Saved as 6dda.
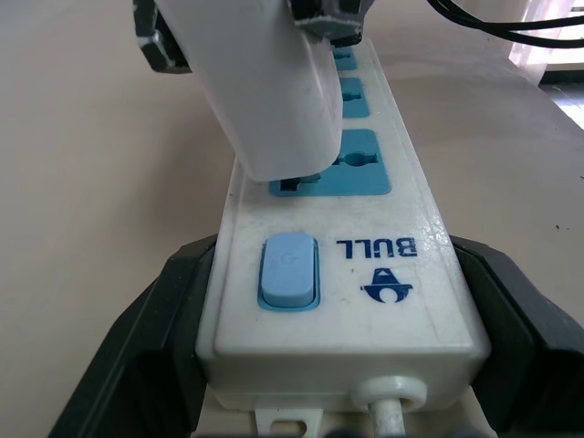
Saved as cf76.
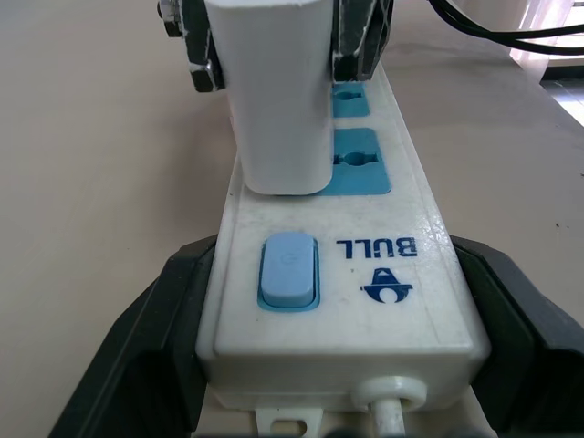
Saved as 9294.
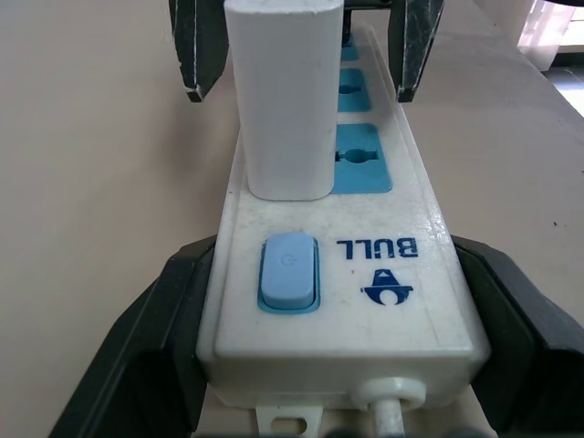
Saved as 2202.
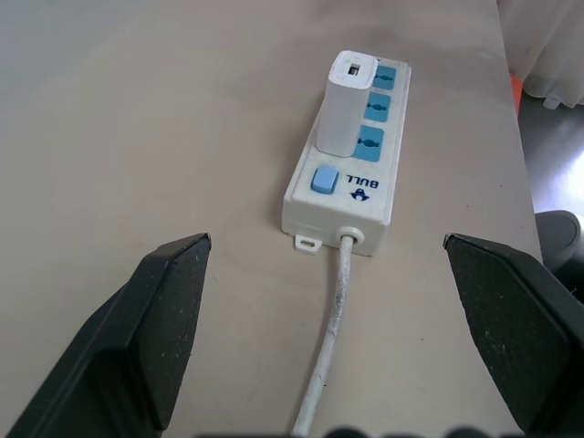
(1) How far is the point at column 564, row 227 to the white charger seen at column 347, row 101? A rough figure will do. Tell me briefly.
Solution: approx 35 centimetres
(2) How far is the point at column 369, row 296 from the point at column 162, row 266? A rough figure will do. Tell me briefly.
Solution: Around 14 centimetres.
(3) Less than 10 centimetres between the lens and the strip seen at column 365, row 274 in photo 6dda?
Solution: Yep.
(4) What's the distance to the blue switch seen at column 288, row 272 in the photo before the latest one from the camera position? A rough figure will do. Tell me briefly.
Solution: Roughly 7 centimetres.
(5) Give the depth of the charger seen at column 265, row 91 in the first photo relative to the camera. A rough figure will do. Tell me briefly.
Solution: Looks like 7 centimetres.
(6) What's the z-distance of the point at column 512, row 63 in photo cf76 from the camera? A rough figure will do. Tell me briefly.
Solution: Looks like 22 centimetres.
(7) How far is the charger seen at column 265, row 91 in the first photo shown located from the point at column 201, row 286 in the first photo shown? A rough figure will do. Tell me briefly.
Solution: 4 centimetres or so.
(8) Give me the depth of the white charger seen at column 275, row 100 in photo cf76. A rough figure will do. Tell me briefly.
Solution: 7 centimetres, roughly.
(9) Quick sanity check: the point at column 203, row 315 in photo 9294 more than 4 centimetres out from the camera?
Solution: Yep.
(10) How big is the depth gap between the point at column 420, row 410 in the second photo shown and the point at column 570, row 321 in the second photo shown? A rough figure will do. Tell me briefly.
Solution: 2 centimetres, approximately.
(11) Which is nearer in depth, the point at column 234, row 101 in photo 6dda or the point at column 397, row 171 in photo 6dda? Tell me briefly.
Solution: Looks like the point at column 234, row 101 in photo 6dda.
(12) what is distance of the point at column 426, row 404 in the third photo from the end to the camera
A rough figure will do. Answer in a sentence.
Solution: I'd estimate 8 centimetres.
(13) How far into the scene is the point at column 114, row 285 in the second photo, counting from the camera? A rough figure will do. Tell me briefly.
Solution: Around 12 centimetres.
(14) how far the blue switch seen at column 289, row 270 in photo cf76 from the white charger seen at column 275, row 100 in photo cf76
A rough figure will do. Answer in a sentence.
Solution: I'd say 4 centimetres.
